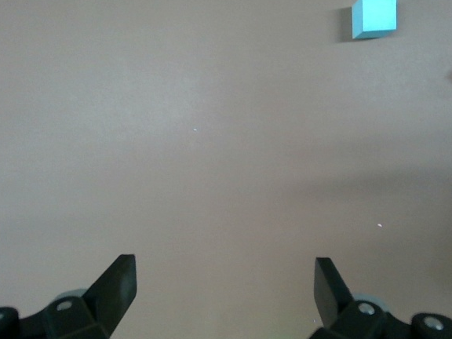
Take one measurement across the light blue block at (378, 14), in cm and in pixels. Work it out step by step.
Real size ≈ 7.6 cm
Endpoints: (352, 16), (396, 14)
Size in the image = √((396 − 352)² + (16 − 14)²) = 44 px
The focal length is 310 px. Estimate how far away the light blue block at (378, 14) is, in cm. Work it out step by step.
Depth = focal length × real size ÷ size in the image = 310 × 7.6 ÷ 44 = 53.5 cm
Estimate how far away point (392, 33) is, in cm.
59.4
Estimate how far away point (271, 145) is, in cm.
62.7
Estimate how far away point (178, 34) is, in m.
0.60
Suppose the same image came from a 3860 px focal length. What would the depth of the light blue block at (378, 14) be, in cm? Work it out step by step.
Depth = focal length × real size ÷ size in the image = 3860 × 7.6 ÷ 44 = 666.7 cm
